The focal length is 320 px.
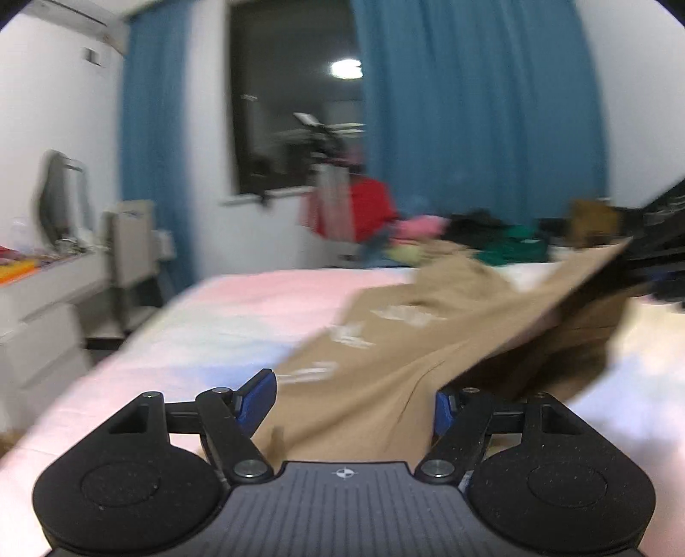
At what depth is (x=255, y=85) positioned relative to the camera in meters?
1.565

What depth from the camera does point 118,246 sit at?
39.58 inches

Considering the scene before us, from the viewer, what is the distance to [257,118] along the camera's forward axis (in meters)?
1.634

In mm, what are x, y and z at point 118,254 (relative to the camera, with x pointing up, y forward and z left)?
(173, 1012, 892)

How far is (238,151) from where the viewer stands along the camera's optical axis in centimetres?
168.6

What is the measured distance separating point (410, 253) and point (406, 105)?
2.604 ft

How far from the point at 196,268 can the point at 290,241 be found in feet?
1.992

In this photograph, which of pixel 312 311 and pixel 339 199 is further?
pixel 339 199

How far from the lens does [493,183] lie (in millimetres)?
1506

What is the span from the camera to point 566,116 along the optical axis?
4.237 ft

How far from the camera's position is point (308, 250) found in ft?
5.627

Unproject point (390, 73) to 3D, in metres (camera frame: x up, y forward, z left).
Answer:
(1.152, 1.325, -0.234)

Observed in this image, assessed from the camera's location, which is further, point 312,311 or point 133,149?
point 133,149

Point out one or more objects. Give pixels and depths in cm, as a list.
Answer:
- pastel bedsheet (206, 326): 44.3 cm

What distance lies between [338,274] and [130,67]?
6.861 ft

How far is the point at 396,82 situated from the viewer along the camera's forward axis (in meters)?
1.342

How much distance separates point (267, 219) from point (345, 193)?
23.68 inches
